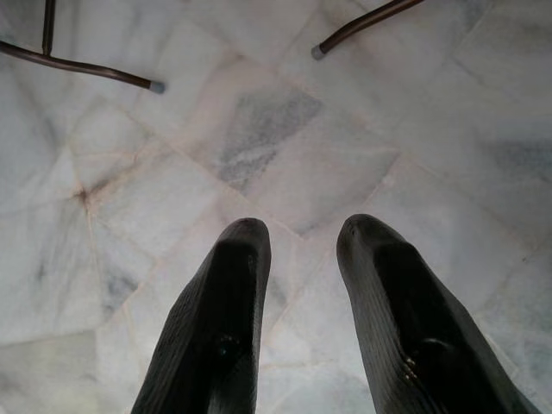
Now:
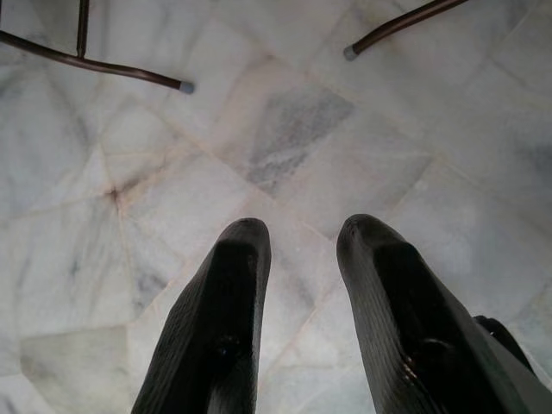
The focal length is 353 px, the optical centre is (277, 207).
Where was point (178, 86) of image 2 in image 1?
[148, 86]
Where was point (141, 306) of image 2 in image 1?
[111, 310]
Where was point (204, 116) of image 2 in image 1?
[175, 115]
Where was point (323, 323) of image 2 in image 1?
[294, 320]
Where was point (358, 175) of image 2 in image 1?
[327, 171]
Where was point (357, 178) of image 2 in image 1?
[327, 174]
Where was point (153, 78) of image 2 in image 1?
[122, 77]
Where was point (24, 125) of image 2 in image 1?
out of view
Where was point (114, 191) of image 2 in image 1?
[83, 193]
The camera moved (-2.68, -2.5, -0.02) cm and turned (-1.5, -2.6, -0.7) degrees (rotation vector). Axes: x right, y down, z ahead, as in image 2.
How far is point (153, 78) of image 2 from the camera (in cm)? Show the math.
Match in image 1: (122, 77)
Lens distortion: small
Without the rotation = (122, 77) rotated by (1.5, 2.6, 0.7) degrees = (141, 67)
Parallax in x = 141 - 153 = -12 px
Pixels from centre = 141 - 277 = -136 px
Depth = (focal length * move right - pixels from centre * move ahead) / parallax = (353 * (-2.68) - (-136) * (-0.02)) / (-12) = (-946.04 - 2.72) / (-12) = -948.76 / (-12) = 79.1 cm
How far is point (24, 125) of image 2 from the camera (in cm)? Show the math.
Match in image 1: out of view, so can't triangulate
Depth by eye ≈ 96.5 cm
